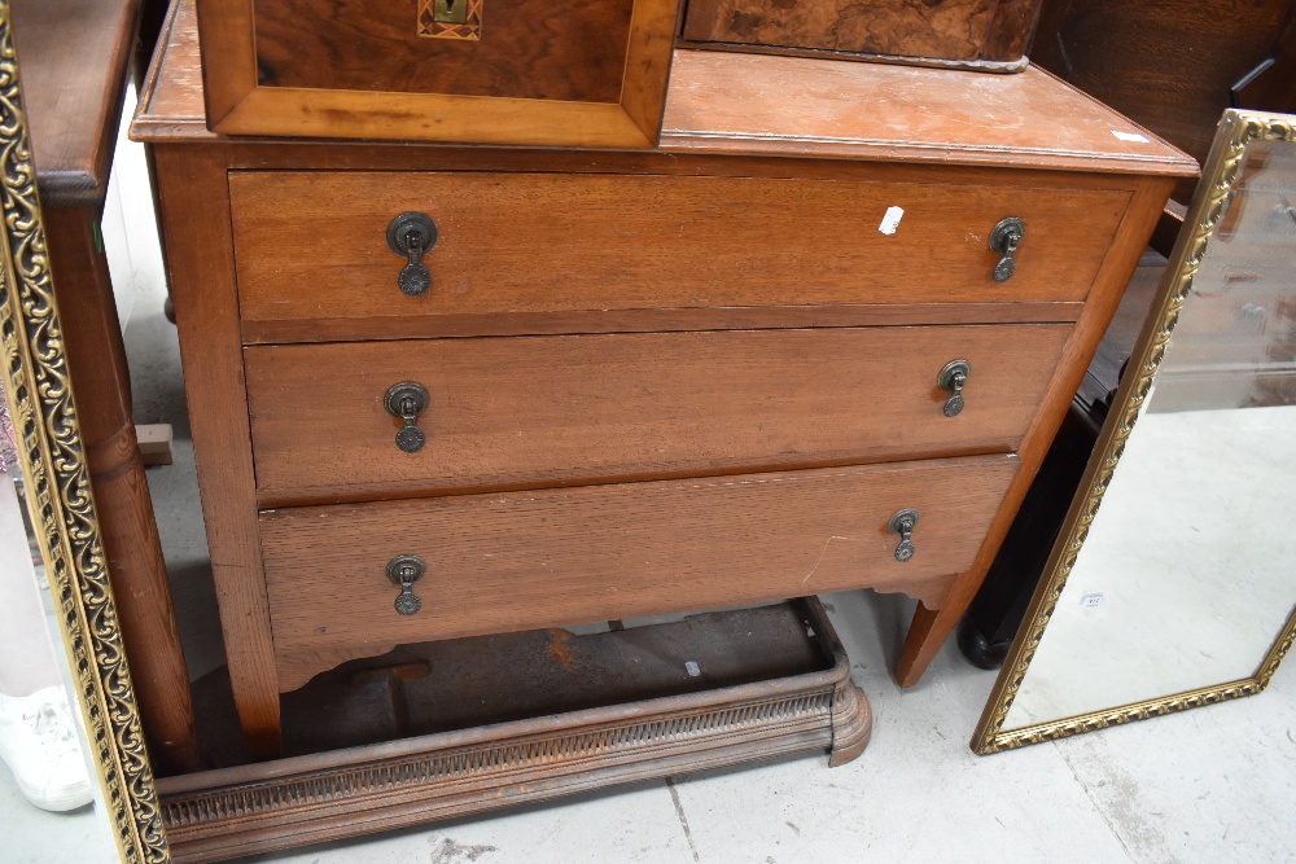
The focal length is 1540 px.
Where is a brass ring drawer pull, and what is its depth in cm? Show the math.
Pixel: (414, 249)
Opposite edges: (411, 213), (415, 295)
Size in pixels = sqrt((415 - 411)^2 + (295 - 213)^2) = 82 px
True size: about 7.4 cm
Distance = focal length * true size / size in pixels = 1540 * 7.4 / 82 = 139.0 cm
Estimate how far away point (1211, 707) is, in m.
2.151
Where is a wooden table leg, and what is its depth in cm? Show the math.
Pixel: (122, 487)
Opposite edges: (64, 207), (176, 771)
Size in pixels = sqrt((176 - 64)^2 + (771 - 207)^2) = 575 px
True size: about 53.5 cm
Distance = focal length * true size / size in pixels = 1540 * 53.5 / 575 = 143.3 cm
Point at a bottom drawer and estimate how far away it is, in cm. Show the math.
Pixel: (613, 555)
Opposite edges: (271, 591), (997, 508)
Size in pixels = sqrt((997 - 271)^2 + (591 - 508)^2) = 731 px
True size: about 79.8 cm
Distance = focal length * true size / size in pixels = 1540 * 79.8 / 731 = 168.1 cm
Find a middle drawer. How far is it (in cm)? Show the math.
Pixel: (634, 408)
Opposite edges: (252, 428), (1049, 376)
Size in pixels = sqrt((1049 - 252)^2 + (428 - 376)^2) = 799 px
True size: about 80.9 cm
Distance = focal length * true size / size in pixels = 1540 * 80.9 / 799 = 155.9 cm
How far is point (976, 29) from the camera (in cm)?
166.5
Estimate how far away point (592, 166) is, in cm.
138.3
